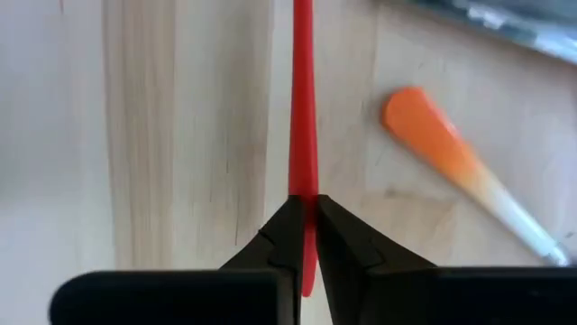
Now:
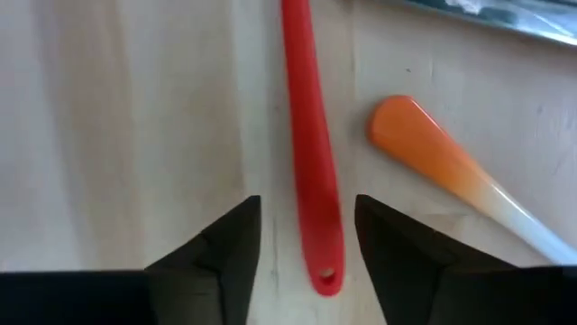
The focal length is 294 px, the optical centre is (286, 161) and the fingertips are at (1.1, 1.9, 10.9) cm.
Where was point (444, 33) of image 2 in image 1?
[459, 39]
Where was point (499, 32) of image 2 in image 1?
[511, 45]
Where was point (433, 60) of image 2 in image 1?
[444, 59]
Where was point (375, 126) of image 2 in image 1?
[388, 112]
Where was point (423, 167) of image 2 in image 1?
[426, 153]
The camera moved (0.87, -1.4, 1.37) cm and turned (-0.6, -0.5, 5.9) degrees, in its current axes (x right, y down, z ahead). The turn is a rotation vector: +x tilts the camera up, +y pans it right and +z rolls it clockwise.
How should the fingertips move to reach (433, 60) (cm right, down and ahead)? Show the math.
Match in image 1: (444, 59)
Lens distortion: small
Without the rotation = (444, 59) rotated by (0.6, 0.5, -5.9) degrees = (436, 39)
Parallax in y = 39 - 60 = -21 px
Pixels from centre = 39 - 161 = -122 px
Depth = (focal length * move down - pixels from centre * move ahead) / parallax = (294 * (-1.4) - (-122) * 1.37) / (-21) = (-411.6 - (-167.14)) / (-21) = -244.46 / (-21) = 11.6 cm
Right of the camera = (x - centre x) * depth / focal length = (433 - 286) * 11.6 / 294 = 5.8 cm
Down from the camera = (y - centre y) * depth / focal length = (60 - 161) * 11.6 / 294 = -4.0 cm
From the fingertips = (right, down, depth) - fingertips = (5.8, -4.0, 11.6) - (1.1, 1.9, 10.9) = (4.7, -5.9, 0.7) cm
Between the fingers? no
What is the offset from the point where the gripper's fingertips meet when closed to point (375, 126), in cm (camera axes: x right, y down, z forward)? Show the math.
Match in image 1: (388, 112)
Lens distortion: small
Without the rotation = (388, 112) rotated by (0.6, 0.5, -5.9) degrees = (385, 98)
Parallax in y = 98 - 126 = -28 px
Pixels from centre = 98 - 161 = -63 px
Depth = (focal length * move down - pixels from centre * move ahead) / parallax = (294 * (-1.4) - (-63) * 1.37) / (-28) = (-411.6 - (-86.31)) / (-28) = -325.29 / (-28) = 11.6 cm
Right of the camera = (x - centre x) * depth / focal length = (375 - 286) * 11.6 / 294 = 3.5 cm
Down from the camera = (y - centre y) * depth / focal length = (126 - 161) * 11.6 / 294 = -1.4 cm
From the fingertips = (right, down, depth) - fingertips = (3.5, -1.4, 11.6) - (1.1, 1.9, 10.9) = (2.4, -3.3, 0.7) cm
Between the fingers? no
